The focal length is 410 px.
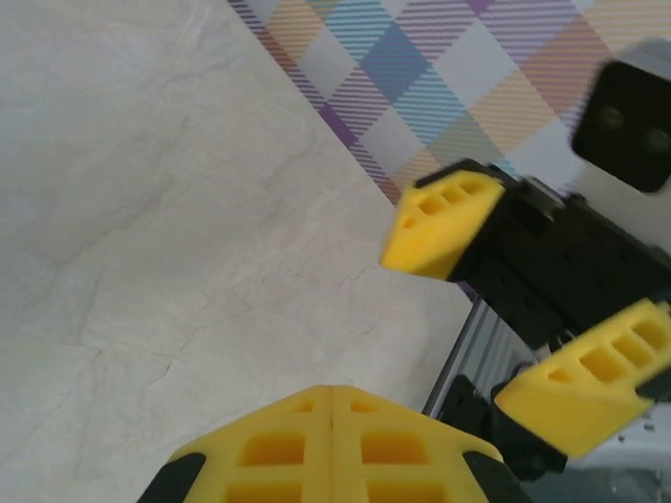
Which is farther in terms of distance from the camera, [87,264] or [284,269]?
[284,269]

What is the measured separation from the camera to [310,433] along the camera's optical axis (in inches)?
2.70

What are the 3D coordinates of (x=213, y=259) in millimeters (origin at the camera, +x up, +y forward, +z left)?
(-7, 428, 121)

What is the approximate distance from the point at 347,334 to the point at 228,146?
277 mm

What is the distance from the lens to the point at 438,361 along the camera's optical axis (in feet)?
1.852

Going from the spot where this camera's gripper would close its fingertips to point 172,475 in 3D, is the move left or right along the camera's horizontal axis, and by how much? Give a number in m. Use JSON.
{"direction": "left", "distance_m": 0.023}

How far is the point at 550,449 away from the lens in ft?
1.245

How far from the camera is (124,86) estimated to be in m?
0.464

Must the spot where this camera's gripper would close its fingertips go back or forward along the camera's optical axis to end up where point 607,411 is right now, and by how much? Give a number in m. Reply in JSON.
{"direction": "forward", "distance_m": 0.027}

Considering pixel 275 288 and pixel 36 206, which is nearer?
pixel 36 206

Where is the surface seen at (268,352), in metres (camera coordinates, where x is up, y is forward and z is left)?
(-0.101, 0.415, 0.061)

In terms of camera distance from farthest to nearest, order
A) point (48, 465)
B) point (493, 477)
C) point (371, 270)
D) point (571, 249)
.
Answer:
1. point (371, 270)
2. point (48, 465)
3. point (571, 249)
4. point (493, 477)

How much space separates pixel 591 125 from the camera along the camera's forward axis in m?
0.160

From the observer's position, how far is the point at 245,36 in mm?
658

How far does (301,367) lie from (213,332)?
0.330 feet

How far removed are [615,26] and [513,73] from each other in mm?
121

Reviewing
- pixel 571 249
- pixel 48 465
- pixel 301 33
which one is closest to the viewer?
pixel 571 249

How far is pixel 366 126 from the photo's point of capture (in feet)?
2.358

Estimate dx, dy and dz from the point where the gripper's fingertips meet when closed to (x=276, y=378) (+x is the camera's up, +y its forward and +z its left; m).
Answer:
(-0.089, 0.314, 0.053)

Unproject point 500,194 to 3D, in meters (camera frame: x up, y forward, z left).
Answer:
(0.026, 0.182, -0.076)

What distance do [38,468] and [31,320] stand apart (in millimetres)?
105

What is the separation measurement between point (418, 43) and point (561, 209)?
20.83 inches

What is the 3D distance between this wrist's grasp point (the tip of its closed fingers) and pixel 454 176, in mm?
128

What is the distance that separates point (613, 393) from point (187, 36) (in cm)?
63.5

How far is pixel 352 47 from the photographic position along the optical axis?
2.201ft

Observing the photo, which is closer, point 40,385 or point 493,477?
point 493,477

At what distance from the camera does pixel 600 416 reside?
0.398 feet
